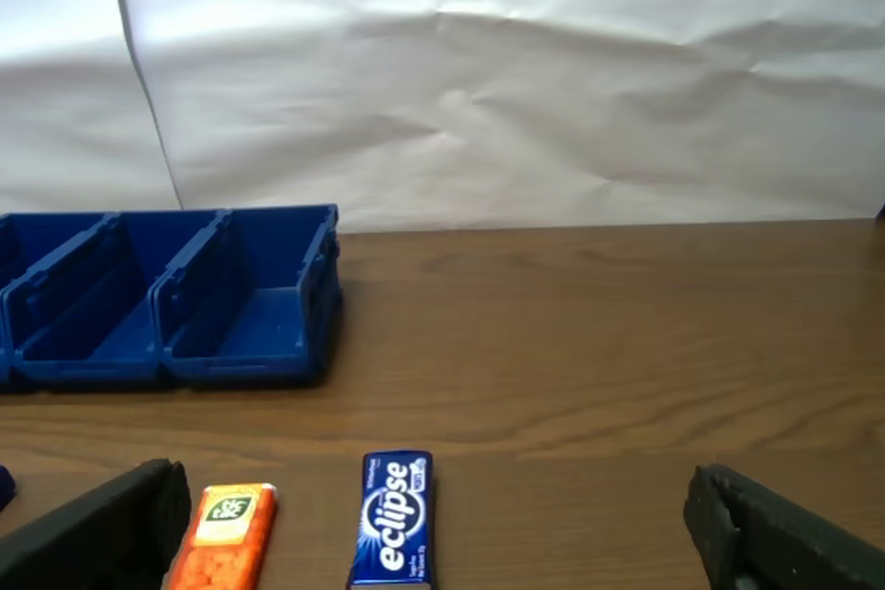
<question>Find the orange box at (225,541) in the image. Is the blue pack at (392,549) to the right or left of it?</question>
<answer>right</answer>
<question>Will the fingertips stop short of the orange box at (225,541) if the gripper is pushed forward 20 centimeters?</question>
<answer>Nope.</answer>
